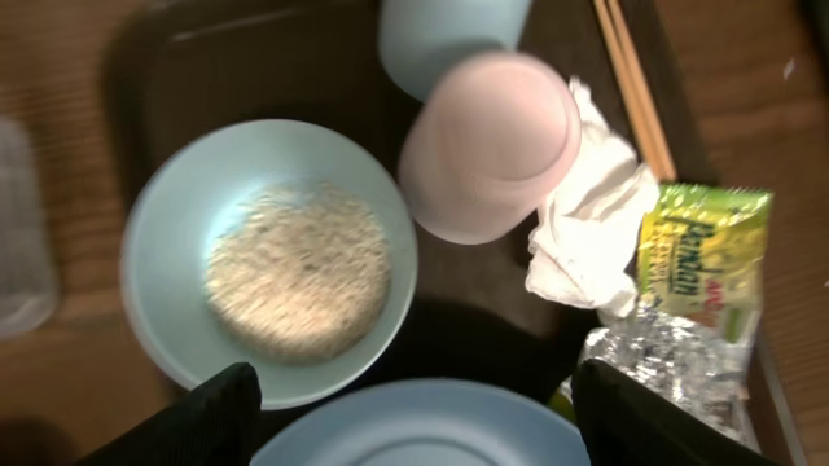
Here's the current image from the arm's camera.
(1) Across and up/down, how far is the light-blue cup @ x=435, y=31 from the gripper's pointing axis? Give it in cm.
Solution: right by 0.8 cm, then up by 7.1 cm
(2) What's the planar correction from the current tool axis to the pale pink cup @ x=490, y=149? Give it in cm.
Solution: right by 2.6 cm, then up by 3.4 cm
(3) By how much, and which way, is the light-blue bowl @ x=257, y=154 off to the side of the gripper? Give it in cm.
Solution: left by 7.4 cm
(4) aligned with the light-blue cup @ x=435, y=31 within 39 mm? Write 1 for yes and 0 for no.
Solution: 0
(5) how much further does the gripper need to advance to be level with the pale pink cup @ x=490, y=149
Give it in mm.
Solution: 75 mm
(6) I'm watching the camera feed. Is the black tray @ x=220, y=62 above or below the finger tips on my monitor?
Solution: above
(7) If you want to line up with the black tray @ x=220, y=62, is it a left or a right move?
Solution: left
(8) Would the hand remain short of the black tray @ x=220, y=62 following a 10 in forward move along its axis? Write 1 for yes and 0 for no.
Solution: 0
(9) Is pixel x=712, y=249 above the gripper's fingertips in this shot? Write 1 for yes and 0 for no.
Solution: 1
